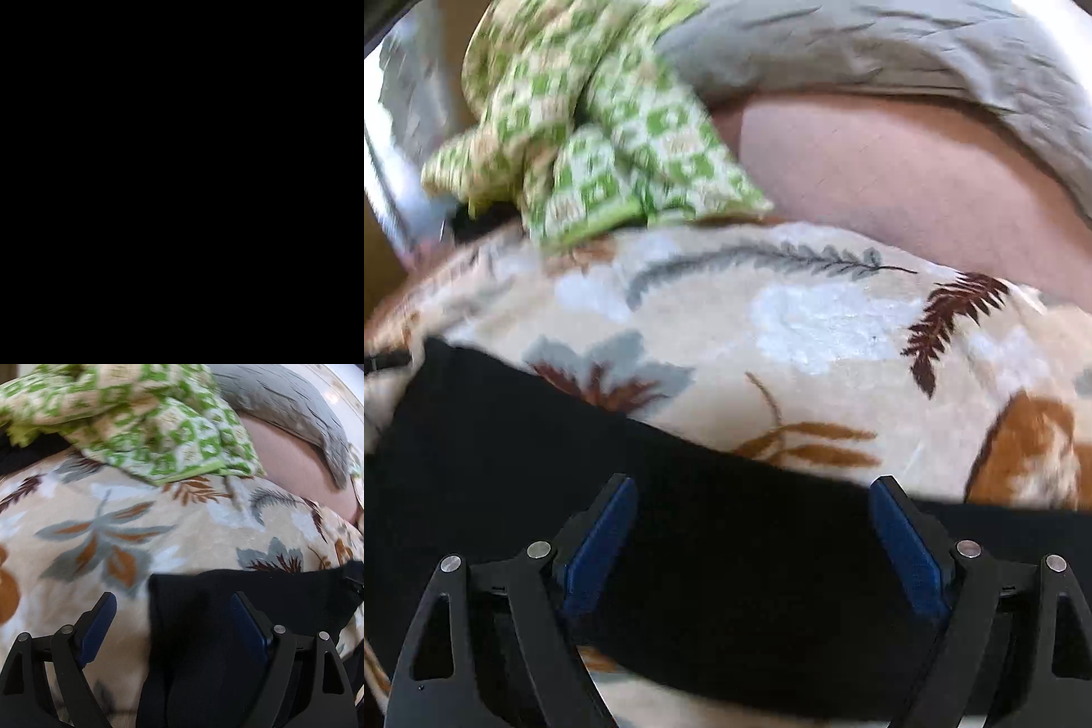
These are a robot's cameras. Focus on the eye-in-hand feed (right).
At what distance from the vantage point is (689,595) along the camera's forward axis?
0.138 m

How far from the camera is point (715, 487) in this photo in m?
0.174

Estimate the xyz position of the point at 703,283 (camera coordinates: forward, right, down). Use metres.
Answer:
(0.290, -0.022, -0.069)

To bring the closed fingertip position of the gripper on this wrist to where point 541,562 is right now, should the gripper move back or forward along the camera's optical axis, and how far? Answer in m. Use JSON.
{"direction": "back", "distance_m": 0.063}

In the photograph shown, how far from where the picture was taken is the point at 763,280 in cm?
28.5

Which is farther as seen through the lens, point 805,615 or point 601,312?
point 601,312

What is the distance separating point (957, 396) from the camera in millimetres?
191

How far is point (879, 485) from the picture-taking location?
0.097m

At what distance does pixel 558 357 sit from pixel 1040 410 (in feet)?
1.221

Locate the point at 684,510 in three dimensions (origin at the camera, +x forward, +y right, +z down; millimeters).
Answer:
(168, -23, 76)

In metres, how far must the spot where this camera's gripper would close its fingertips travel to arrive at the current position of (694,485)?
0.060

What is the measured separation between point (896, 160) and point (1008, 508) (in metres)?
0.320

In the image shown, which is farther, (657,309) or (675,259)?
(675,259)

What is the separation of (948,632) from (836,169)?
0.385m

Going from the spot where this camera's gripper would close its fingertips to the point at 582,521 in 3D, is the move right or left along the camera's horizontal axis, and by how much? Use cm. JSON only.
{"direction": "left", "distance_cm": 5.0}

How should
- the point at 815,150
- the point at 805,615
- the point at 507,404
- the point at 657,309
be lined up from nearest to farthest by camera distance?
1. the point at 805,615
2. the point at 507,404
3. the point at 657,309
4. the point at 815,150

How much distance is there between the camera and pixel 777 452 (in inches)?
7.40

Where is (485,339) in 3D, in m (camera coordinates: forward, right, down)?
(0.287, -0.245, -0.029)

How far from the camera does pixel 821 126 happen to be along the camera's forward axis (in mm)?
299

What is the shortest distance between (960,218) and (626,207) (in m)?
0.350

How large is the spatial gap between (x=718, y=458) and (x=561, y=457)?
3.95 inches

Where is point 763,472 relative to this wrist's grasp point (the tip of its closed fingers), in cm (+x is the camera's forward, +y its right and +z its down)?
(5.1, 0.9, 1.3)

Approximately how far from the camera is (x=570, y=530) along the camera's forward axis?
76 millimetres

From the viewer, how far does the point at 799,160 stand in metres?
0.332

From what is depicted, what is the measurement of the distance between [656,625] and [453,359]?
0.311m

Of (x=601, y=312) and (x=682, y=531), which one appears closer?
(x=682, y=531)

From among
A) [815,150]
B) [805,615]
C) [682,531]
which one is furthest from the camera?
[815,150]
